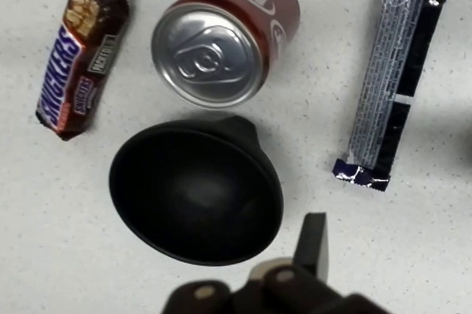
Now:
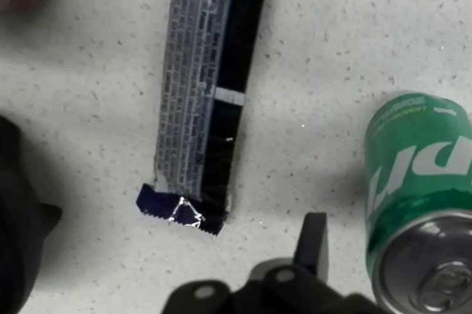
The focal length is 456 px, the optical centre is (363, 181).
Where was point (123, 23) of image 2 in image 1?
[331, 55]
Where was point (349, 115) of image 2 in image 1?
out of view
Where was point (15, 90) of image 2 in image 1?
[255, 101]
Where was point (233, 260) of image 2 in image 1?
[386, 210]
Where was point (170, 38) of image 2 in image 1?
[371, 65]
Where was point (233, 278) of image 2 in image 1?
[385, 223]
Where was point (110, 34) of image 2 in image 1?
[322, 62]
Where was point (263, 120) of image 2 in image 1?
[417, 113]
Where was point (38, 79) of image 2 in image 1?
[272, 93]
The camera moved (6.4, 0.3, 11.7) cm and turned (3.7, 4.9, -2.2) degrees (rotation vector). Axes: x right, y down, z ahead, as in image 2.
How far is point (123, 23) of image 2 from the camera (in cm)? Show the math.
Match in image 1: (331, 55)
Lens distortion: small
Corrected for the turn = (331, 55) rotated by (-3.7, -4.9, 2.2) degrees = (297, 83)
Parallax in x = 297 - 123 = 174 px
Pixels from centre = 297 - 363 = -66 px
Depth = (focal length * move right - pixels from centre * move ahead) / parallax = (456 * 6.4 - (-66) * 11.7) / 174 = (2918.4 - (-772.2)) / 174 = 3690.6 / 174 = 21.2 cm
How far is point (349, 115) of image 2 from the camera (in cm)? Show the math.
Match in image 1: out of view, so can't triangulate
Depth ≈ 23.1 cm
